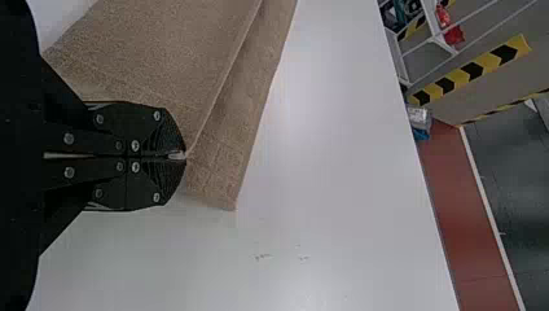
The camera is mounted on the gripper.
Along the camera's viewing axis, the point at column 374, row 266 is 343 millimetres out.
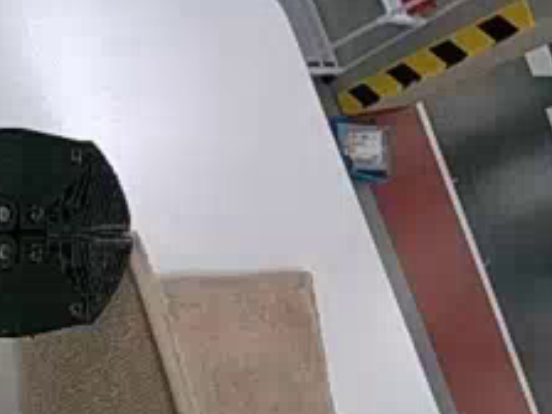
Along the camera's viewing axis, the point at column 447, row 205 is 2836 millimetres out.
